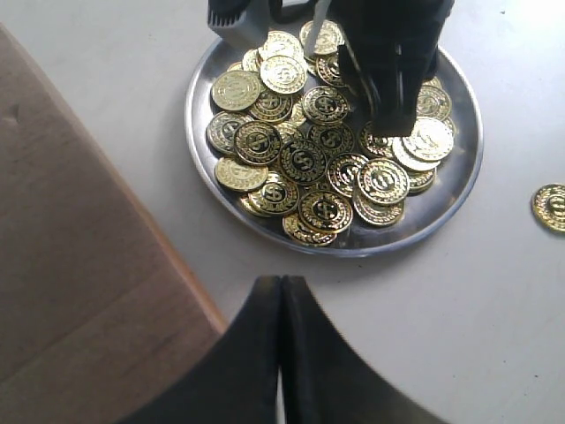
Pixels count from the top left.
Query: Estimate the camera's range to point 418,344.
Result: It's roughly 248 millimeters from the lens.
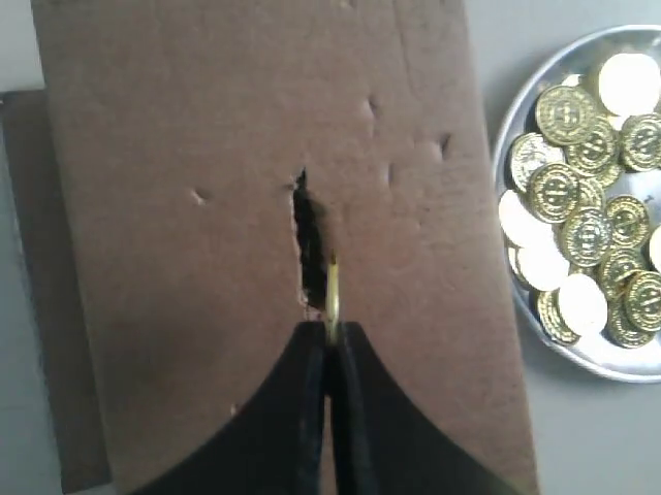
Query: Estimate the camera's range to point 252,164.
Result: It's roughly 154 millimeters from the lens.
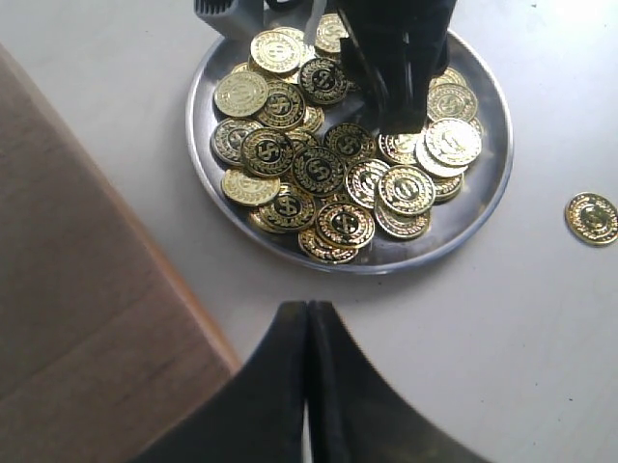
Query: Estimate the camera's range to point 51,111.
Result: It's roughly 181 millimeters from the lens.
